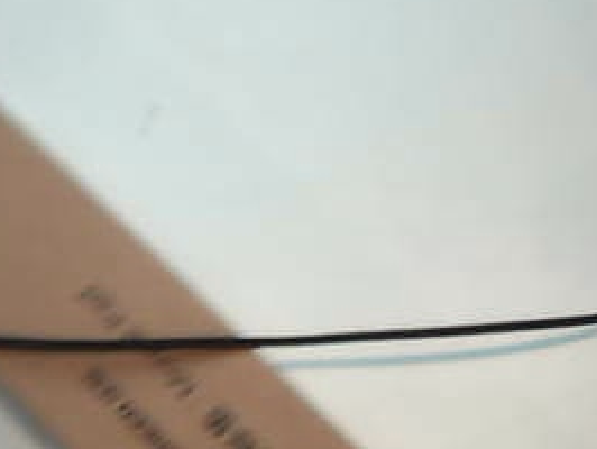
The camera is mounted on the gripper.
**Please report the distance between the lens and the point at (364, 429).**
~15.0 in

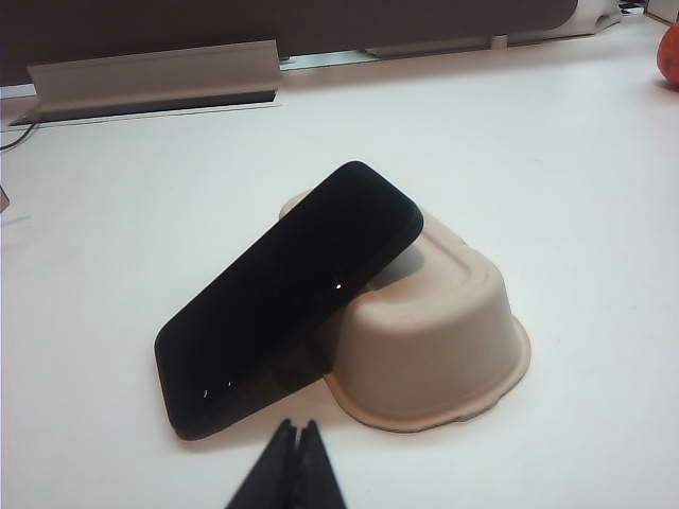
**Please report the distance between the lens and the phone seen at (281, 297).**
~9.8 in

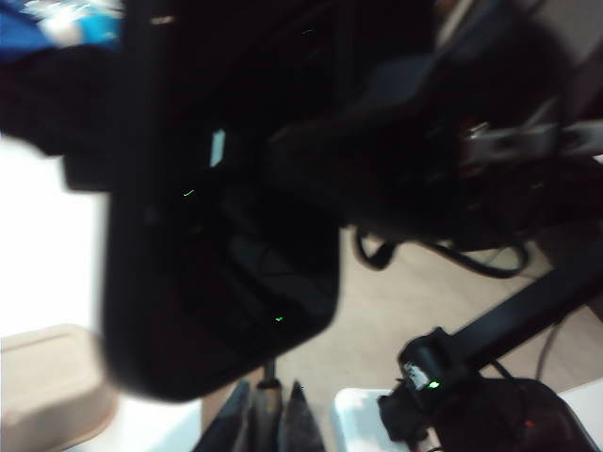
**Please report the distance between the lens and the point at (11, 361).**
~14.1 in

